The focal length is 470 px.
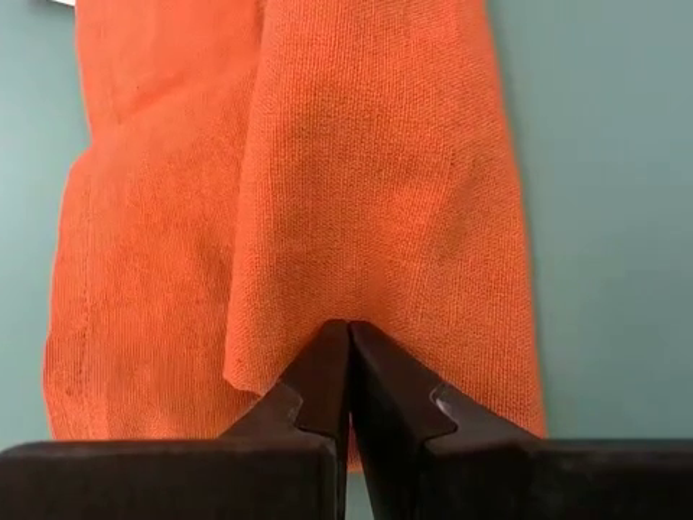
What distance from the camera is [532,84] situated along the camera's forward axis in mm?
124

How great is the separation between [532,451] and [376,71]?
0.097 metres

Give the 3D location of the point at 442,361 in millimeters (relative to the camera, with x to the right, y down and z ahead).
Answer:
(22, 24, 110)

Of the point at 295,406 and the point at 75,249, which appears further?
the point at 75,249

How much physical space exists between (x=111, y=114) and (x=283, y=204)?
0.076 meters

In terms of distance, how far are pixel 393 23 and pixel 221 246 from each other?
7.0cm

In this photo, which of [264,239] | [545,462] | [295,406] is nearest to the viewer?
[545,462]

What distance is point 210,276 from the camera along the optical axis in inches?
4.72

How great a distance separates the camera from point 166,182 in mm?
124

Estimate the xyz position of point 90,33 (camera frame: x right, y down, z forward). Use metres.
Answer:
(-0.087, -0.077, 0.150)

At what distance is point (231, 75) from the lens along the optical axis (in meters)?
0.131

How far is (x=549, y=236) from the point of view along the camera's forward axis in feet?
0.378

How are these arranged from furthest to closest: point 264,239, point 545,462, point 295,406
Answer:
point 264,239, point 295,406, point 545,462

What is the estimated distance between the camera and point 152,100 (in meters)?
0.139

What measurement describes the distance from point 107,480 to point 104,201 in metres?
0.110

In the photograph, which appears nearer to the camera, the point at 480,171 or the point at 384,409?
the point at 384,409

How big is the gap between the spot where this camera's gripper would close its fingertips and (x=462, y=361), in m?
0.027

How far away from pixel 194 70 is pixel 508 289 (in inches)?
4.25

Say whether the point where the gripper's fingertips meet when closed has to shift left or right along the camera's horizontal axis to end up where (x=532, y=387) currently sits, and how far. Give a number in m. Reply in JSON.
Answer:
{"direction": "right", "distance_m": 0.042}

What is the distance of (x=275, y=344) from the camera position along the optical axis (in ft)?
0.358

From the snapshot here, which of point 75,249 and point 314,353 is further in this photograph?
point 75,249

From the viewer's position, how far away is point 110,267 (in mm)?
120

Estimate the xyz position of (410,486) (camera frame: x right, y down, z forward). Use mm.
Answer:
(9, 31, 65)

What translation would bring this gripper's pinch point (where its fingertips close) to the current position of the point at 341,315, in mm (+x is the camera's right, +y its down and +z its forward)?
(-1, -7, 3)

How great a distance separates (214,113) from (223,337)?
0.062 meters

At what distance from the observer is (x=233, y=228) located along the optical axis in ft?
0.397
